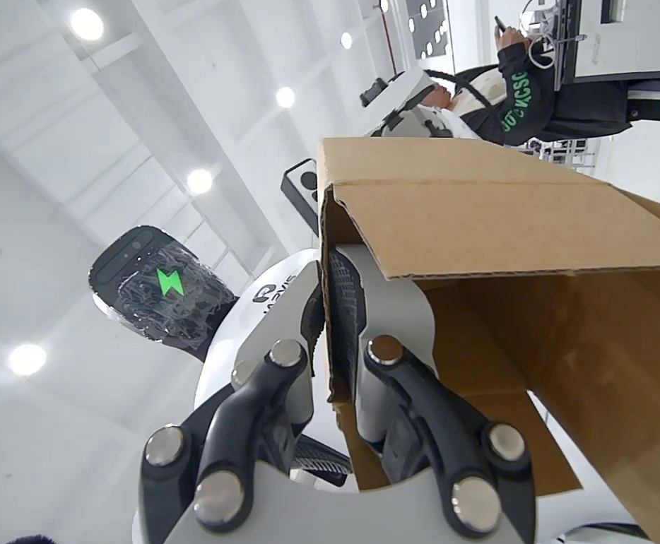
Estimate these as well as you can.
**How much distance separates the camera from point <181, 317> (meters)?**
0.5

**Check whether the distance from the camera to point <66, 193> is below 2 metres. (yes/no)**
no

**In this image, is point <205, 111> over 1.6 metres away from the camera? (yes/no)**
yes

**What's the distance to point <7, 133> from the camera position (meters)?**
2.1

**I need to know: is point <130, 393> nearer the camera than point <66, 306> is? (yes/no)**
no

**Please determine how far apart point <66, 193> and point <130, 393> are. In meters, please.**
1.7

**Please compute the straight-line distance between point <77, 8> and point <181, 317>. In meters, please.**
3.5

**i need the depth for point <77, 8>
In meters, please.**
2.6

